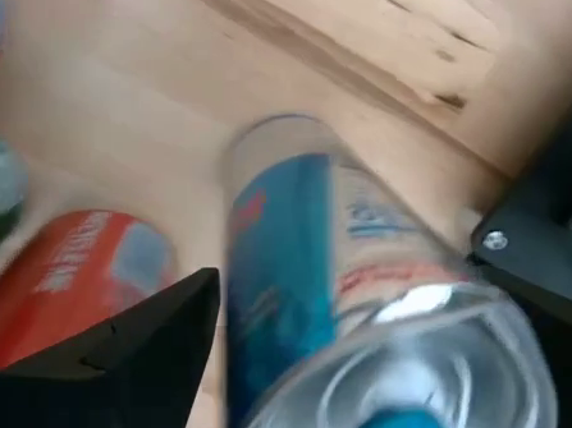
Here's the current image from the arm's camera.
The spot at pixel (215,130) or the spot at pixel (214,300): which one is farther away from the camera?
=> The spot at pixel (215,130).
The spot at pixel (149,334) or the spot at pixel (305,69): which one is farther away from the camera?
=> The spot at pixel (305,69).
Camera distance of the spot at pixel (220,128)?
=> Around 0.171 m.
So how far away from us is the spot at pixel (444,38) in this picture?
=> Around 0.166 m.
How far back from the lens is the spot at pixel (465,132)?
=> Around 0.183 m.
